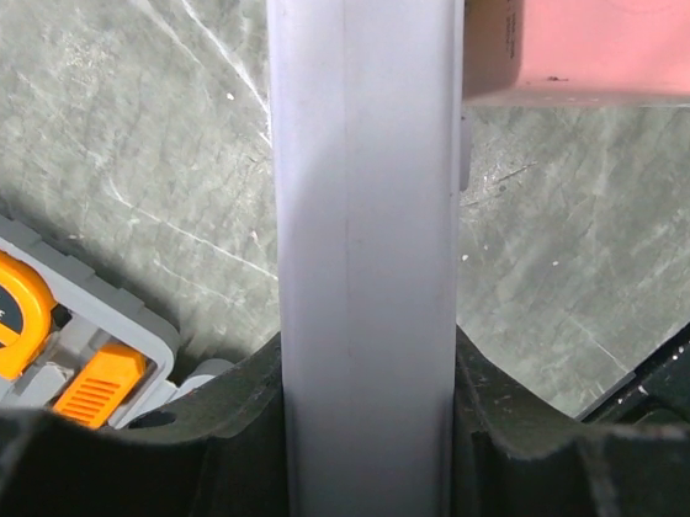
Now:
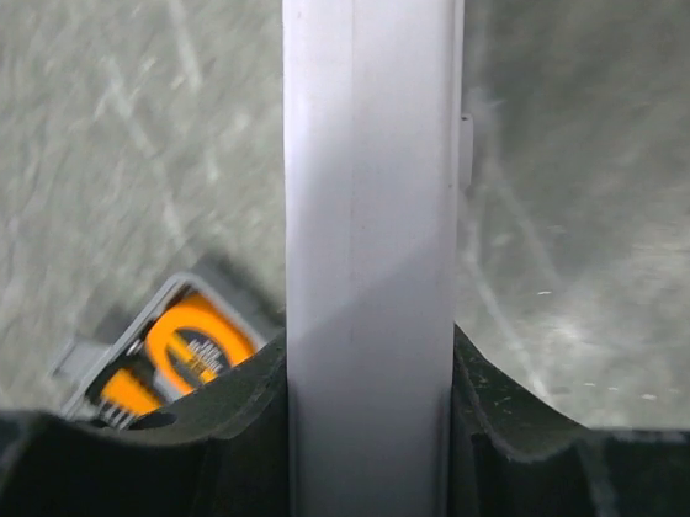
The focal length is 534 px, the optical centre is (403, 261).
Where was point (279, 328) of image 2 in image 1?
[72, 257]
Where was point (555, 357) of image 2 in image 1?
hidden
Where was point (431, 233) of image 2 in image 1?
moved
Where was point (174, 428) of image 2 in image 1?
on the gripper
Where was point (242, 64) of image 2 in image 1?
out of view
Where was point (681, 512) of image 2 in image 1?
on the gripper
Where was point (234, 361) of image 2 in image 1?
[19, 299]
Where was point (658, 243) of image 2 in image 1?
hidden
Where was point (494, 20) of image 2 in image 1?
out of view
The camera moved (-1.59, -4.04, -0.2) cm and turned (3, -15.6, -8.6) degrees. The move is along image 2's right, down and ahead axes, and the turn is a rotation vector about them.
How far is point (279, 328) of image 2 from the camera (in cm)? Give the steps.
Same point in image 1: (72, 257)
Lens distortion: small
With the camera's turn undone = (72, 257) rotated by (-3, 15.6, 8.6) degrees = (249, 250)
Disparity in y = 250 - 328 = -78 px
Pixels from centre = 250 - 261 = -11 px
Depth = (focal length * move down - pixels from centre * move ahead) / disparity = (534 * (-4.04) - (-11) * (-0.2)) / (-78) = (-2157.36 - 2.2) / (-78) = -2159.56 / (-78) = 27.7 cm
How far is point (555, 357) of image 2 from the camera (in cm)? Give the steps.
Same point in image 1: hidden, so can't triangulate
Estimated depth ~ 24.6 cm
